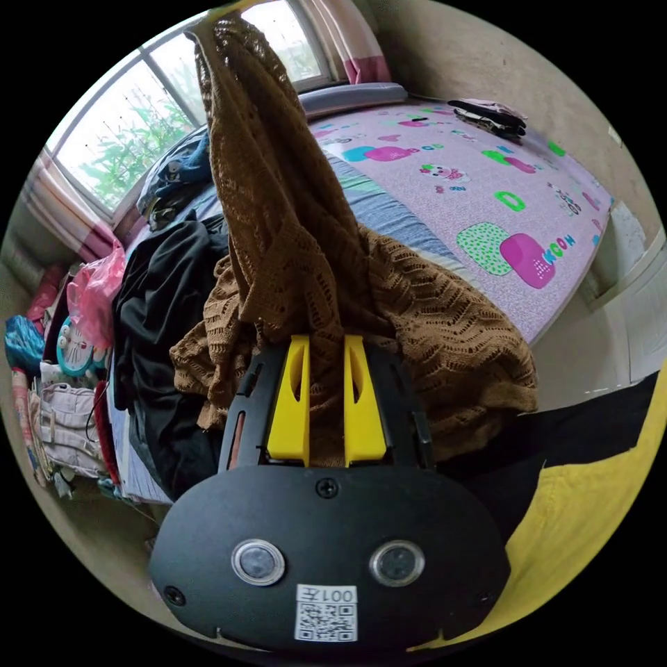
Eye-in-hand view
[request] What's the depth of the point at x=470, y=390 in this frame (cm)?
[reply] 14.9 centimetres
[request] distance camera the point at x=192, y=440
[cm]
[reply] 20.0 centimetres
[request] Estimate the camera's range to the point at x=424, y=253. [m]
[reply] 0.250 metres
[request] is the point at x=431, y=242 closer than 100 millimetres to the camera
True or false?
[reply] False
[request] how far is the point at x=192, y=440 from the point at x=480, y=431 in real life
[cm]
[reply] 35.0 centimetres
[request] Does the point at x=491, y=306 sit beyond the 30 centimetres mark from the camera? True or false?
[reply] False
